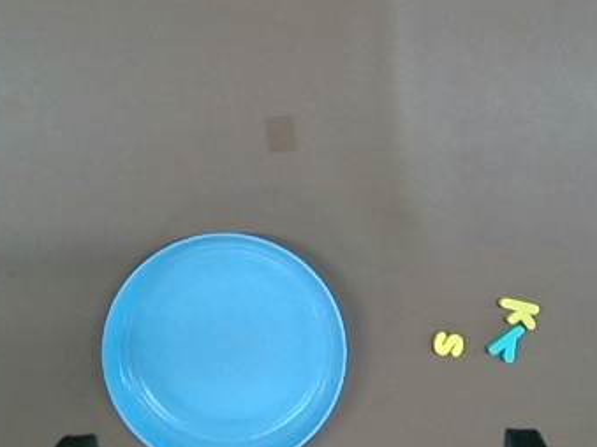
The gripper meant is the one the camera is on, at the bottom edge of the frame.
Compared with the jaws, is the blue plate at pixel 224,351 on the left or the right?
left
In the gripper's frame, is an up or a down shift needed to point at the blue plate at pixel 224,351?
down
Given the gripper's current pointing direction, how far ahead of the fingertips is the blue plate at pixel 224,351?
15.7 inches
